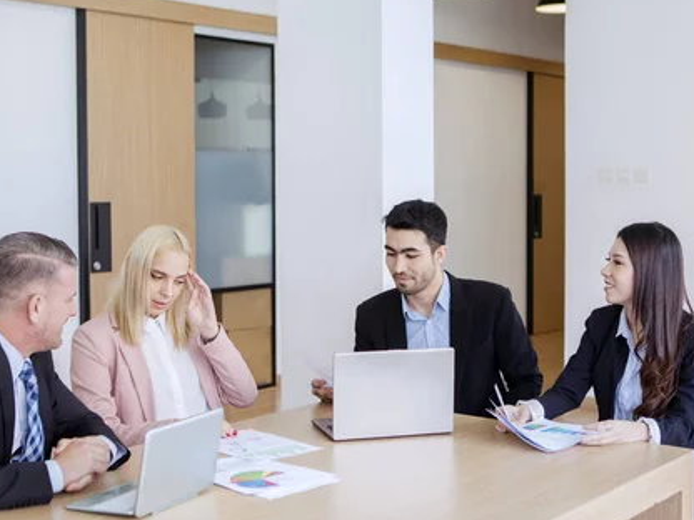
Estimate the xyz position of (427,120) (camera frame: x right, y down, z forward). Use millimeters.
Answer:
(322, -554, 4763)

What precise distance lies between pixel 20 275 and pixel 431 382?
1126 mm

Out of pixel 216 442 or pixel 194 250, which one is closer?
pixel 216 442

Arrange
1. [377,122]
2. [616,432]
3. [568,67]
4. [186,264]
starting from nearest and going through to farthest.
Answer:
1. [616,432]
2. [186,264]
3. [377,122]
4. [568,67]

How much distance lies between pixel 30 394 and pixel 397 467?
912mm

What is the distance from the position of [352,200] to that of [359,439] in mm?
1635

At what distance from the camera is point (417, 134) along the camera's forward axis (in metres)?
4.72

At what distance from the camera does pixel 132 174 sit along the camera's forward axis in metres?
7.32

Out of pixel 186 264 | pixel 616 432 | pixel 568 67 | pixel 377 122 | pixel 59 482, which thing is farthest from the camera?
pixel 568 67

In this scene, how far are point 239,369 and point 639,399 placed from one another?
126 cm

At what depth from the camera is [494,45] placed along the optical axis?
1064 cm

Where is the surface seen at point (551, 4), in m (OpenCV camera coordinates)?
(1.52, -1.91, 8.93)

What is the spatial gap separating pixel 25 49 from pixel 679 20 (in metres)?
3.80

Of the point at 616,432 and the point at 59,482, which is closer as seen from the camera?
the point at 59,482

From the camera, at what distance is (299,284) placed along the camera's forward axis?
193 inches

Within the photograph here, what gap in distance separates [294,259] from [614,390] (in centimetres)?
166

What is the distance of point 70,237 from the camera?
23.1 ft

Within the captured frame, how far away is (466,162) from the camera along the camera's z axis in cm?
1046

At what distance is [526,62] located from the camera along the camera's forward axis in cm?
1111

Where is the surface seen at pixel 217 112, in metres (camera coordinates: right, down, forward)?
(-0.87, -0.99, 8.02)

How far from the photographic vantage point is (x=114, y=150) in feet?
23.6

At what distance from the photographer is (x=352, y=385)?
10.4 ft
